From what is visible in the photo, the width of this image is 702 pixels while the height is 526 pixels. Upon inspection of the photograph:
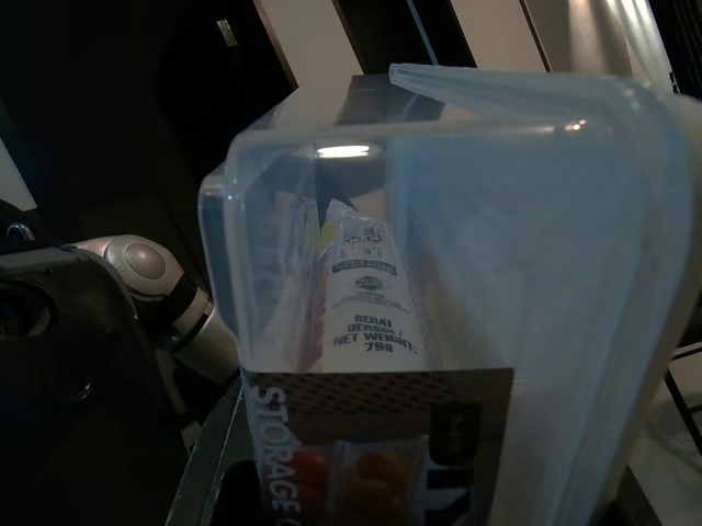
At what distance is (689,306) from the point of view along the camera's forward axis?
0.073 m

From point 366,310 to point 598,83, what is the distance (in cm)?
5.8

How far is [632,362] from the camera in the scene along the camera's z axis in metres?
0.076

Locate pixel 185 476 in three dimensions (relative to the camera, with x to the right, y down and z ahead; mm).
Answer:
(-28, 37, 74)

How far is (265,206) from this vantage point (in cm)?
9.2

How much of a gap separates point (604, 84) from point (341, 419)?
0.236 feet

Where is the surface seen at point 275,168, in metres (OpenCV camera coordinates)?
(-0.017, -0.021, 0.102)

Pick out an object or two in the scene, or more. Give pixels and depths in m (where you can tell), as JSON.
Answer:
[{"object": "box wall", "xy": [516, 253], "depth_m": 0.083}, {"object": "packet", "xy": [368, 295]}]

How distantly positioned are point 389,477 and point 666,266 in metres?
0.056

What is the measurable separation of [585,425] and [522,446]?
1.2 cm

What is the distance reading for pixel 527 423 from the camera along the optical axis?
0.272ft

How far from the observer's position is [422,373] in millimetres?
67

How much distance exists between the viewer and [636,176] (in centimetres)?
6.9

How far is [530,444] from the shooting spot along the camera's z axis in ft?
0.272

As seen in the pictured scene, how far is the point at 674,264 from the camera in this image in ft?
0.229
